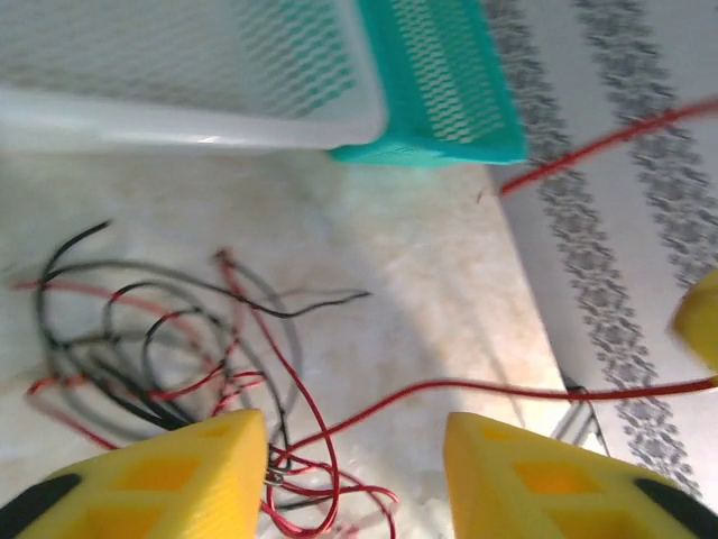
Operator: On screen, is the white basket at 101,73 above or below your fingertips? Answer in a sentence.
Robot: The white basket at 101,73 appears above the fingertips in the image.
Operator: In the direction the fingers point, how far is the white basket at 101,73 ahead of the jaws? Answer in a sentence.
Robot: Along the gripper's pointing direction, the white basket at 101,73 lies ahead of the fingertips by 24.0 centimetres.
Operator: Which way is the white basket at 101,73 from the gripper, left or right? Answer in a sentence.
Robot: To line up with the white basket at 101,73, the gripper must shift left.
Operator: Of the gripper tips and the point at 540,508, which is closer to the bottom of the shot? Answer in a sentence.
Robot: The point at 540,508 is closer to the bottom edge than the gripper tips.
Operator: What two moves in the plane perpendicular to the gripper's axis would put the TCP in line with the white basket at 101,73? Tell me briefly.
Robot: Shift 16.5 centimetres to the left and 6.4 centimetres up.
